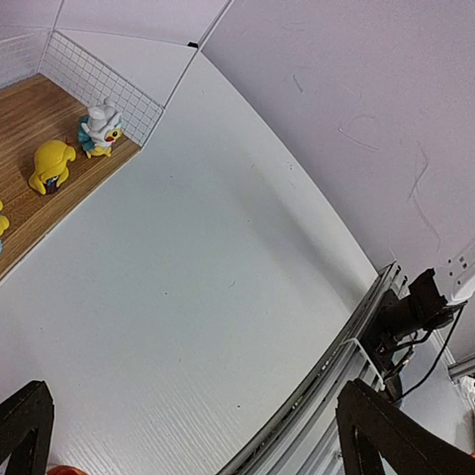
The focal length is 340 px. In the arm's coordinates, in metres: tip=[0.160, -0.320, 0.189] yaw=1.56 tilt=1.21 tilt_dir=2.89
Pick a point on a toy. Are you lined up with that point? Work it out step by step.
Toy: at (52, 155)
Going straight down, the gripper lands at: (65, 433)
Offset right in the image ≈ -0.074 m
Offset up in the image ≈ 0.212 m
Image right, in the arm's axes = (cos(yaw), sin(yaw)) = (cos(1.56), sin(1.56)) = (0.011, 1.000)
Image up, in the arm's axes = (-sin(yaw), cos(yaw)) = (-1.000, 0.011)
Move = offset right × image right + offset up × image up = -0.074 × (0.011, 1.000) + 0.212 × (-1.000, 0.011) = (-0.213, -0.072) m
New position = tip + move = (0.160, -0.320) + (-0.213, -0.072) = (-0.053, -0.392) m
Distance to move = √((-0.213)² + (-0.072)²) = 0.225 m
Lined up (within 0.02 m)? 0.225 ≥ 0.02, so no
